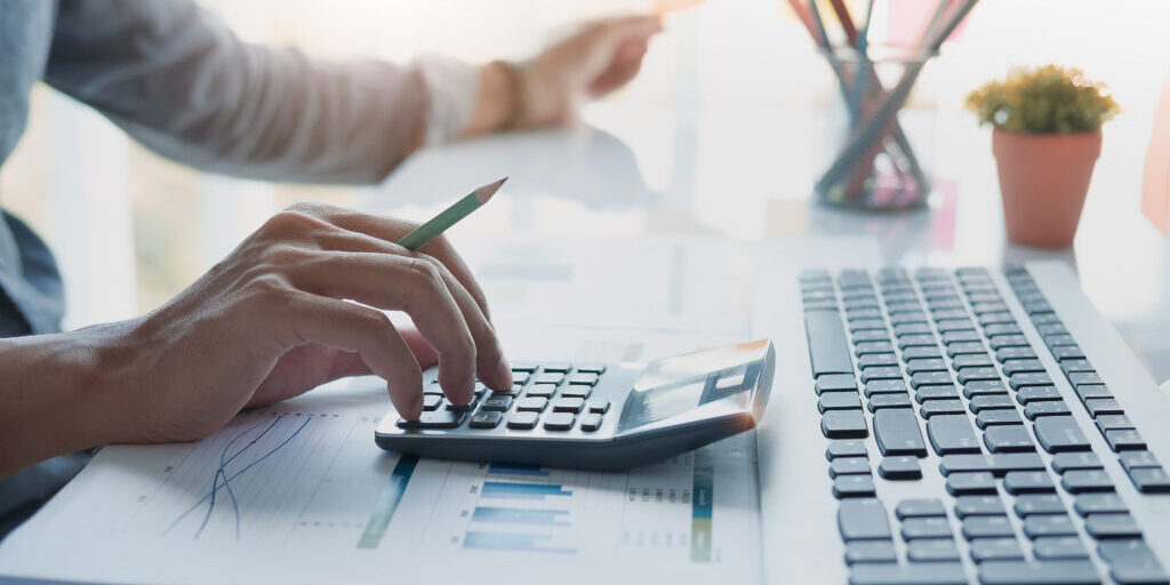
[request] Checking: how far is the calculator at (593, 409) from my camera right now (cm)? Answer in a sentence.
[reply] I'd say 64.4 cm.
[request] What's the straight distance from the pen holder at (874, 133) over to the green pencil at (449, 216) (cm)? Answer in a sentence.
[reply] My estimate is 36.5 cm.
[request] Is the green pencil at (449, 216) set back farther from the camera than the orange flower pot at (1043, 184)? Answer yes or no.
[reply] No.
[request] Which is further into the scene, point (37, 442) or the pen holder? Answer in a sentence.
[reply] That's the pen holder.
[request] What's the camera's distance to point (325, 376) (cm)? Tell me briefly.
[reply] 71.8 cm or so.
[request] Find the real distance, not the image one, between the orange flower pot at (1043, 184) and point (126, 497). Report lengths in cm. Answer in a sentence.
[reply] That's roughly 53.5 cm.
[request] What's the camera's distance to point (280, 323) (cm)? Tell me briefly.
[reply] 63.3 cm, roughly.
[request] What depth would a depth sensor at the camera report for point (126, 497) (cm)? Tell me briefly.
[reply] Roughly 61.2 cm from the viewpoint.
